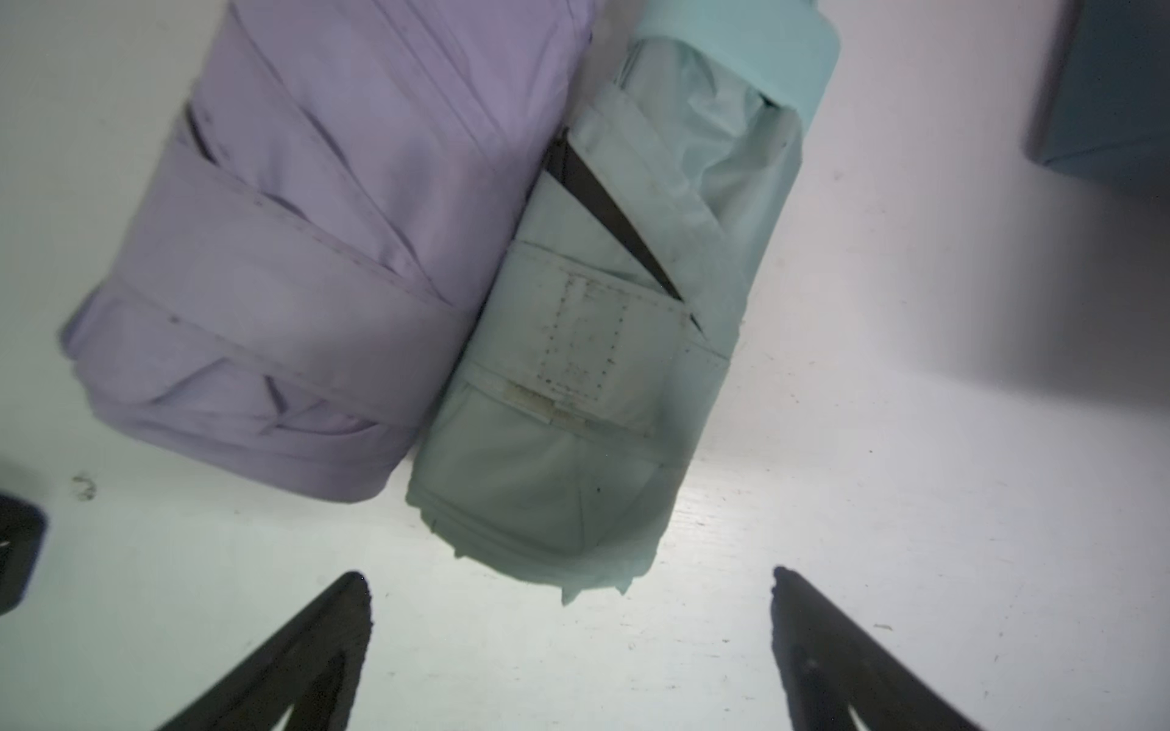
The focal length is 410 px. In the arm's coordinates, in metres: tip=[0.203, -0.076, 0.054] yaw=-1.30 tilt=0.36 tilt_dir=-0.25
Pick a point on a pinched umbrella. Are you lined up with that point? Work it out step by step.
Pinched umbrella: at (558, 445)
Spot straight below the gripper: (569, 560)
Offset right in the picture ≈ -0.002 m
Offset up in the picture ≈ 0.030 m
Picture right, in the arm's axes = (cos(yaw), sin(yaw)) = (cos(-1.30), sin(-1.30)) = (0.267, -0.964)
Picture up, in the arm's axes = (-sin(yaw), cos(yaw)) = (0.964, 0.267)
Move = offset right × picture right + offset up × picture up = -0.002 × (0.267, -0.964) + 0.030 × (0.964, 0.267) = (0.028, 0.010) m
New position = tip + move = (0.203, -0.076) + (0.028, 0.010) = (0.231, -0.066) m
Length of the move = √(0.028² + 0.010²) = 0.030 m
Lined up (within 0.02 m)? 0.030 ≥ 0.02, so no
